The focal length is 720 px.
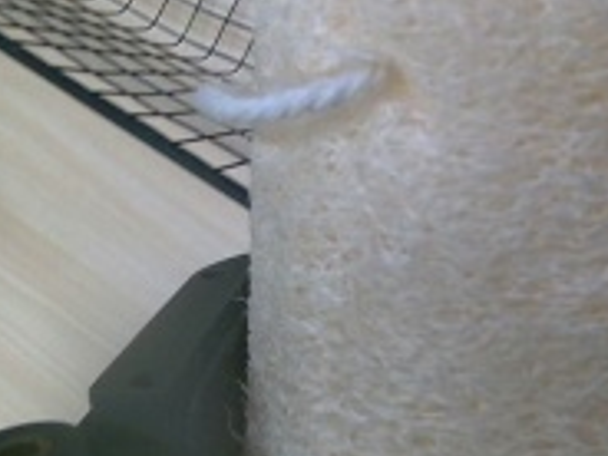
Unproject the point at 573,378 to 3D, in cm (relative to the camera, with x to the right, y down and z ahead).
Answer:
(2.3, 1.3, 5.9)

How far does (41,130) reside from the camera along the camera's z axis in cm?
30.9

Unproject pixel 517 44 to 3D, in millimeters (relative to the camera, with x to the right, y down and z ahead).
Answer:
(17, -15, 57)

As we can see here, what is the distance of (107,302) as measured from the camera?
0.30 meters

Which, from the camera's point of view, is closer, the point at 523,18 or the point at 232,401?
the point at 523,18

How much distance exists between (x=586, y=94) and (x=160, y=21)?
0.780ft

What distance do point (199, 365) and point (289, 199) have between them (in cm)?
2.1

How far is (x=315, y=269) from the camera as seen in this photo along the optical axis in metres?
0.07

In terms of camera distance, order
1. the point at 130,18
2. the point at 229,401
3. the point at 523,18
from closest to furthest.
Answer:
the point at 523,18
the point at 229,401
the point at 130,18

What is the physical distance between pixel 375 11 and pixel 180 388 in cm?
4.0

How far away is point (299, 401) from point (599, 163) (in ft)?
0.12

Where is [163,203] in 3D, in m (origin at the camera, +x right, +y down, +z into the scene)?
(-0.050, -0.009, 0.283)

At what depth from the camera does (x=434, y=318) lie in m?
0.06

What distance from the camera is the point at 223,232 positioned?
10.65 inches

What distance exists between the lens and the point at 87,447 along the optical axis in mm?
69

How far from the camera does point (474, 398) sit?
62 mm

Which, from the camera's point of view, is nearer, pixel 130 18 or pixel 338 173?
pixel 338 173

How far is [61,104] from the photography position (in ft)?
0.99

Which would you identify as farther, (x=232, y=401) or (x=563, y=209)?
(x=232, y=401)

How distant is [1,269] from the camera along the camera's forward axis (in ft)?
1.08

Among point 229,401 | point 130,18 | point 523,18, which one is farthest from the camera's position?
point 130,18

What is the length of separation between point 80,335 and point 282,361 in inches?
10.13
